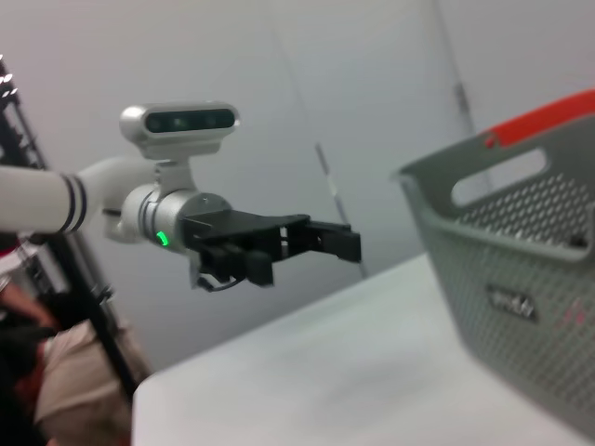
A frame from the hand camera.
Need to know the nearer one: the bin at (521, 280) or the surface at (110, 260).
The bin at (521, 280).

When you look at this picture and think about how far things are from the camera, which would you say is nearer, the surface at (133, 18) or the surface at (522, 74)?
The surface at (522, 74).

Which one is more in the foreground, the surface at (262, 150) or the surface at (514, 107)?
The surface at (514, 107).

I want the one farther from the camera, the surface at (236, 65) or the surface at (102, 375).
The surface at (102, 375).

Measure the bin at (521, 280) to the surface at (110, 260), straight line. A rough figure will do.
29 inches.

